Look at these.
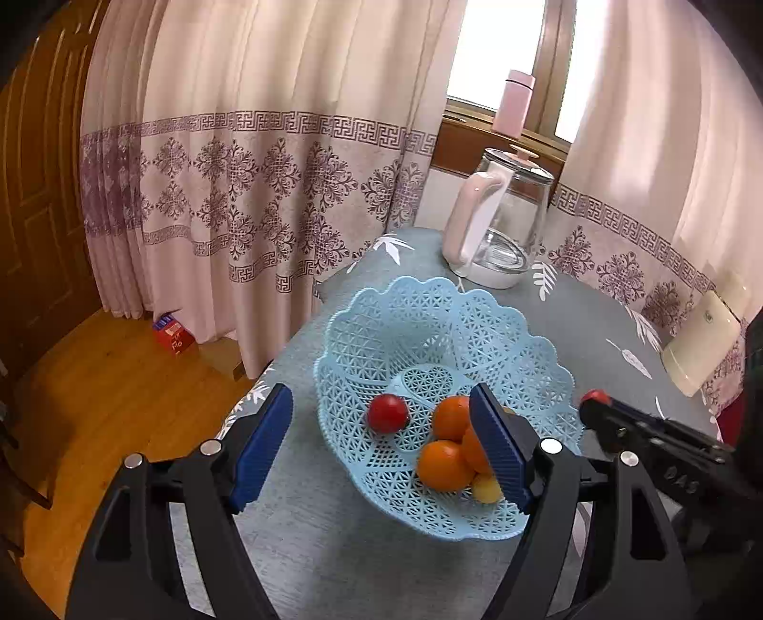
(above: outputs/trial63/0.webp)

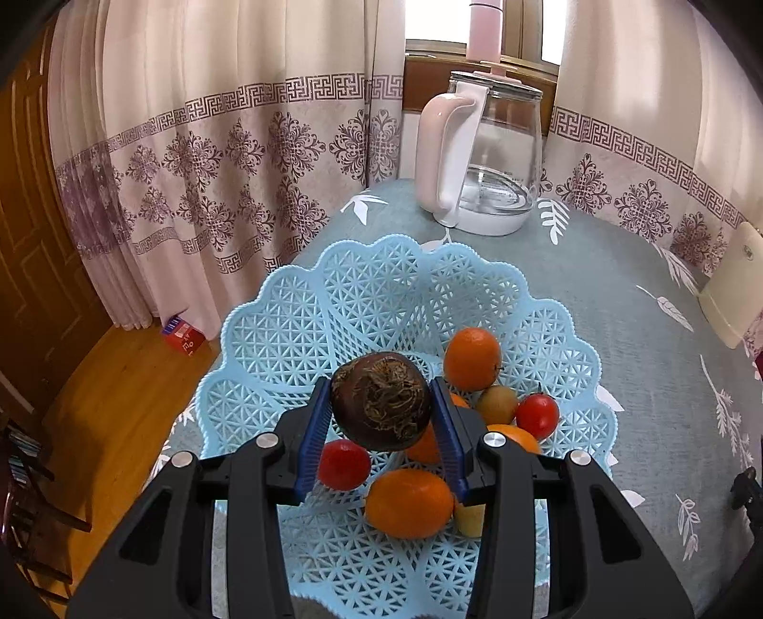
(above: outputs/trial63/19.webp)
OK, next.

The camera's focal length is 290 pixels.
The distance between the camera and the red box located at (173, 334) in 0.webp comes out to 99.7 cm.
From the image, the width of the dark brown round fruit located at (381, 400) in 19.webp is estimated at 3.8 cm.
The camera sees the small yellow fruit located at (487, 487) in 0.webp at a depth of 15.5 cm.
